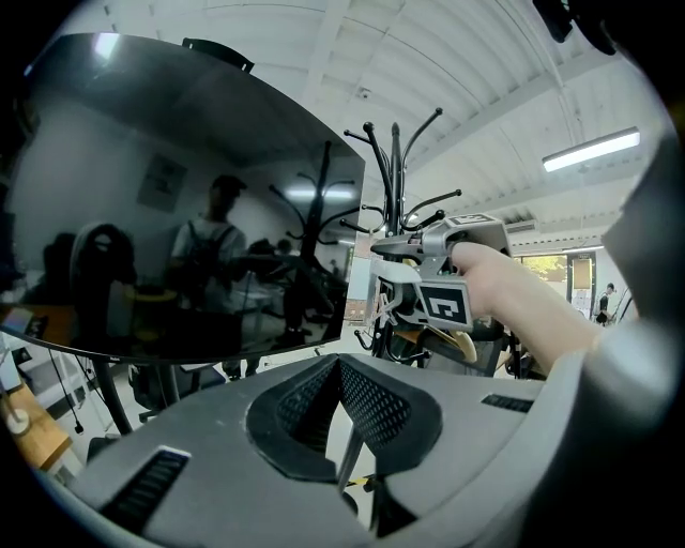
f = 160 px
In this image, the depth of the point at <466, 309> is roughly 12.2 cm.
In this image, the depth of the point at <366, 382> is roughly 7.3 cm.
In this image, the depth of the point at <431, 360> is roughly 61.4 cm.
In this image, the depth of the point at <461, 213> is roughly 292.2 cm.
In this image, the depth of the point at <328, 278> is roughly 49.8 cm.
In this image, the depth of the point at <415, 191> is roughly 267.5 cm.
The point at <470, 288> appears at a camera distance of 12.9 cm.
